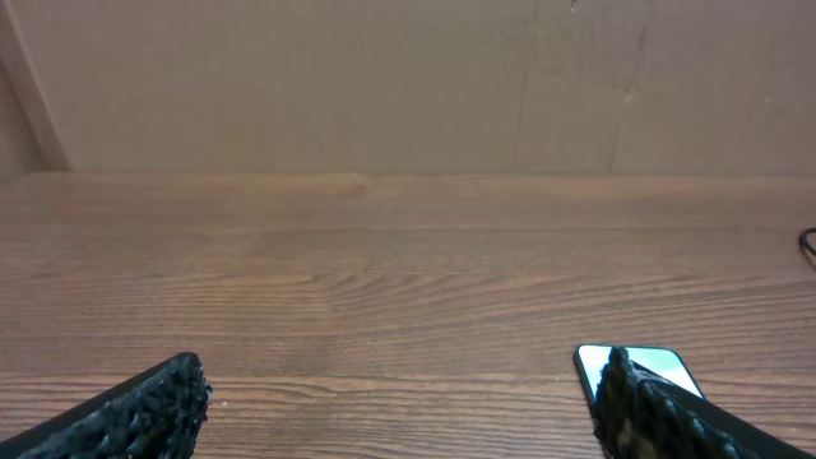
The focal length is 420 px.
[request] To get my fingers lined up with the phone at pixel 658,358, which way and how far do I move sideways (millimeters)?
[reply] right 182
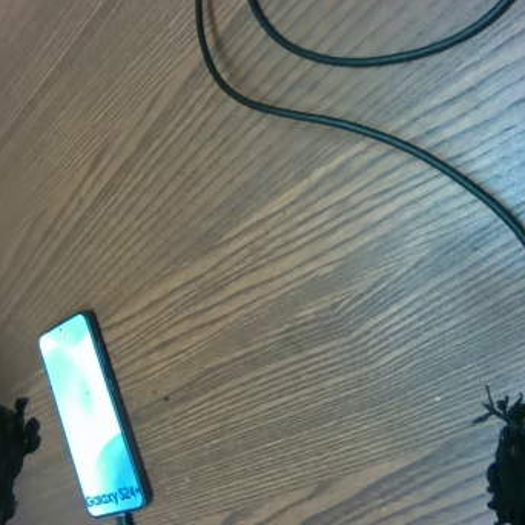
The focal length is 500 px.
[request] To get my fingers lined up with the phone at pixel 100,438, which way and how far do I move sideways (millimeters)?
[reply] left 132
